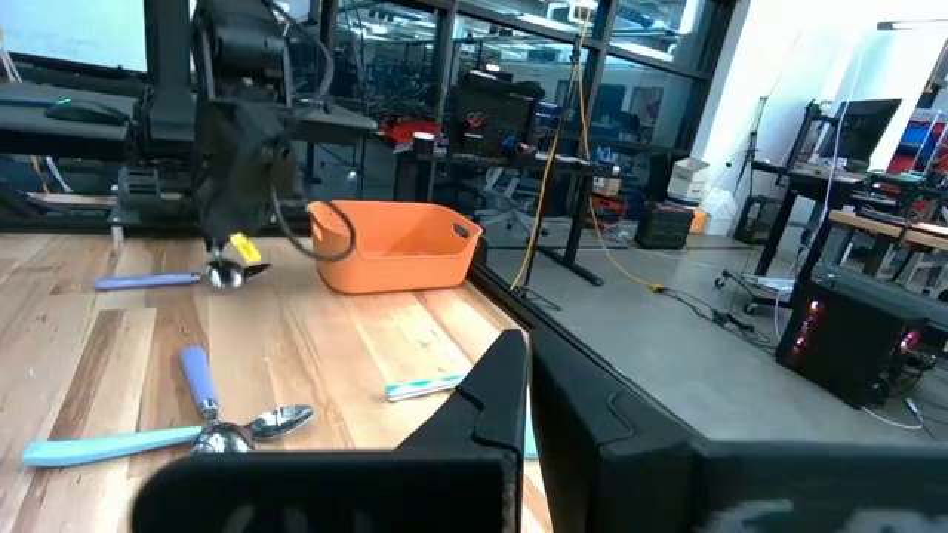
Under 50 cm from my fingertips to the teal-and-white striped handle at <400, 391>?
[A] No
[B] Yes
[B] Yes
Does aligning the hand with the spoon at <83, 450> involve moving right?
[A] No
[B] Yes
[A] No
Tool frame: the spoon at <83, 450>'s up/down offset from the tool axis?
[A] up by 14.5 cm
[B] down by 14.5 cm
[B] down by 14.5 cm
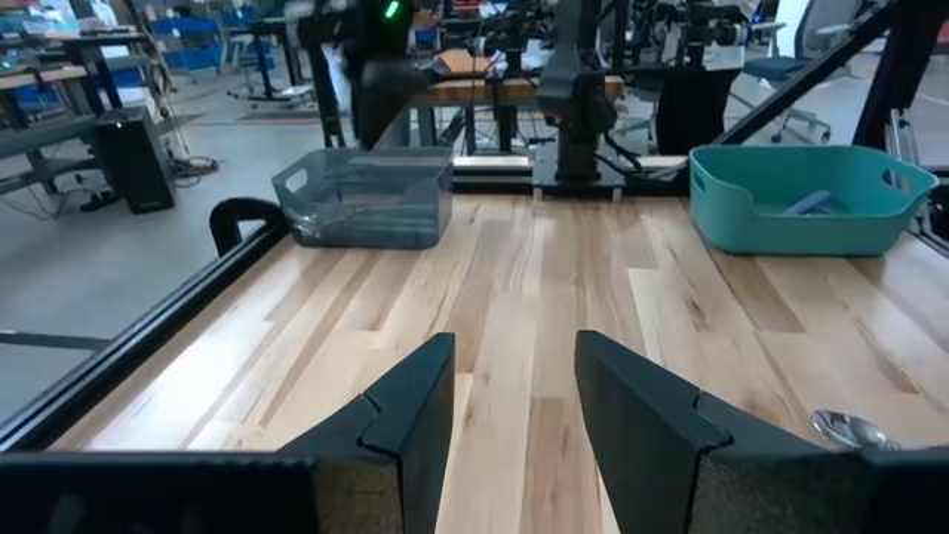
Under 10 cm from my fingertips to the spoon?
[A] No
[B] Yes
[A] No
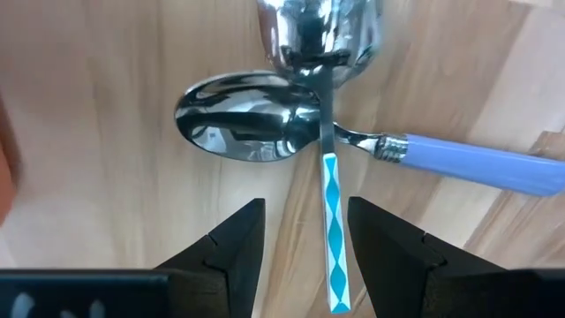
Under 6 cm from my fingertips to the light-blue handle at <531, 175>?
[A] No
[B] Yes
[A] No
